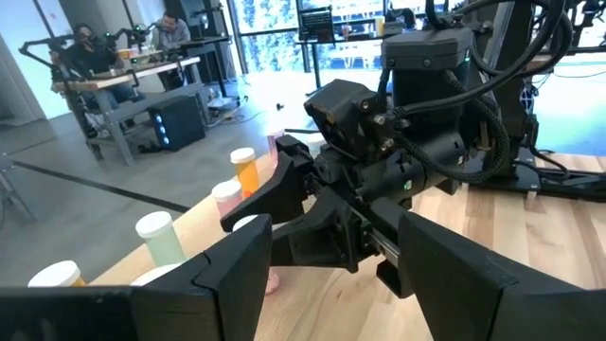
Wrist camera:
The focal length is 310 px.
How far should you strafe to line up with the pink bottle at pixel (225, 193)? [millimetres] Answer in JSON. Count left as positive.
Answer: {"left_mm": 82}
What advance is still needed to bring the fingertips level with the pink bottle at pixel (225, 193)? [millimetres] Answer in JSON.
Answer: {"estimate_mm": 153}
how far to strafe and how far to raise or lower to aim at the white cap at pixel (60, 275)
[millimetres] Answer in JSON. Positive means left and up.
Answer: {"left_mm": 173, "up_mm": -77}
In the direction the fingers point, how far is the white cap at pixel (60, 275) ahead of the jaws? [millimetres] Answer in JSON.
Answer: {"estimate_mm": 69}
